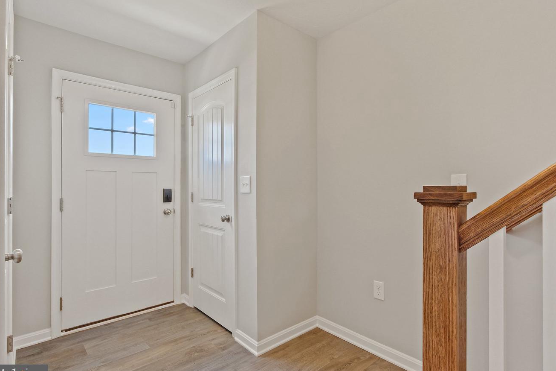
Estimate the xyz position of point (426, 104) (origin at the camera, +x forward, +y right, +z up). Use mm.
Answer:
(1818, 929, 504)

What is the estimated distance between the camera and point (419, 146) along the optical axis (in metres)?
1.85

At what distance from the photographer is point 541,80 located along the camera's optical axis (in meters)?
1.39

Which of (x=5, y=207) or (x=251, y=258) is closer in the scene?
(x=5, y=207)

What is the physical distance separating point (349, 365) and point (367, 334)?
283mm

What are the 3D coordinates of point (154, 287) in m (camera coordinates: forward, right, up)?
(2.86, -1.16, -0.95)

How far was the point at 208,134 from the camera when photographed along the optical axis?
2.67 meters

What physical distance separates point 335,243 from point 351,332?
0.66 m

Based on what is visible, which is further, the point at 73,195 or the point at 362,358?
the point at 73,195

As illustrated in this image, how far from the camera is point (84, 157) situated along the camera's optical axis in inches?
98.8

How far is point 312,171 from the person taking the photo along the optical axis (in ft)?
8.19

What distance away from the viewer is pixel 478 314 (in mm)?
1605

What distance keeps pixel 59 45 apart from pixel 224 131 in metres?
1.45

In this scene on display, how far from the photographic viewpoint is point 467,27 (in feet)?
5.35

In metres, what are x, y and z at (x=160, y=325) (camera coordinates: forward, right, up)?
(2.54, -0.98, -1.16)

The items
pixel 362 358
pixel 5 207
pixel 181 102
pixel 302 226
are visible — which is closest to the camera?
pixel 5 207

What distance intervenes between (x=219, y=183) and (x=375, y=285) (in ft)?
4.75

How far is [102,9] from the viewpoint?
7.08 feet

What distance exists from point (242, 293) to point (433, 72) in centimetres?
200

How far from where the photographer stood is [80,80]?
2487 millimetres

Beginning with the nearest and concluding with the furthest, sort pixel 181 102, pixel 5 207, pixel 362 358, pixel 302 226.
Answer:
pixel 5 207
pixel 362 358
pixel 302 226
pixel 181 102

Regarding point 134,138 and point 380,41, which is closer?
point 380,41

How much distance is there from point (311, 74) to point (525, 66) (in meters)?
1.45
